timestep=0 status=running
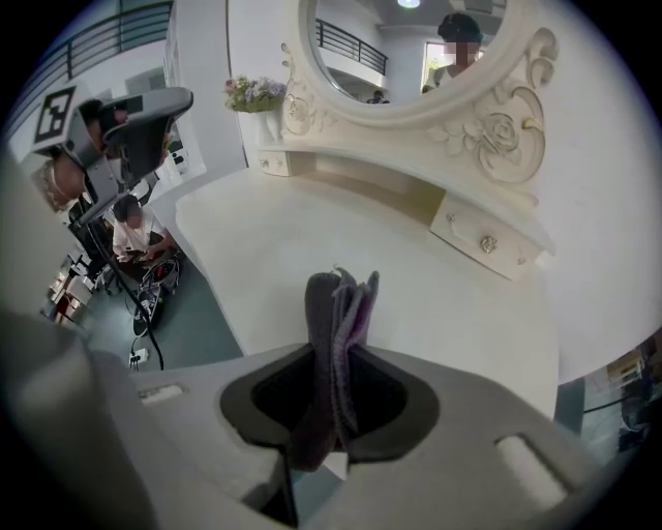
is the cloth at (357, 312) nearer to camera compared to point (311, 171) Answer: Yes
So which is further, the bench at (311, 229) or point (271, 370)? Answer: The bench at (311, 229)
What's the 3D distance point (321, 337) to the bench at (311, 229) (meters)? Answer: 0.179 meters
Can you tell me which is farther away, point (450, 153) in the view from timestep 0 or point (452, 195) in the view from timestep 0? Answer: Point (450, 153) in the view from timestep 0
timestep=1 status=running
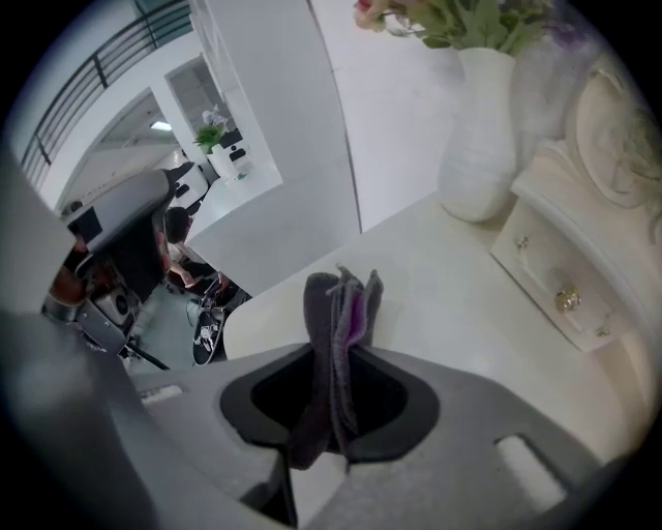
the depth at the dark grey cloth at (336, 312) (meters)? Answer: 0.102 meters
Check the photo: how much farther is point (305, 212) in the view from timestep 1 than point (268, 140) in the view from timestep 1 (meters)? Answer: 0.202 meters
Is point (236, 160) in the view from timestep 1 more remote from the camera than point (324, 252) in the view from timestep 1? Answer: Yes
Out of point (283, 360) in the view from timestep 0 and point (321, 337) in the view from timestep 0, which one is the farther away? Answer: Point (321, 337) in the view from timestep 0
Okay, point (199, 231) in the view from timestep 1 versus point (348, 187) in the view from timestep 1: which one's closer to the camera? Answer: Point (199, 231) in the view from timestep 1
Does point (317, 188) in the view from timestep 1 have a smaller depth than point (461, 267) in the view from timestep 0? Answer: No
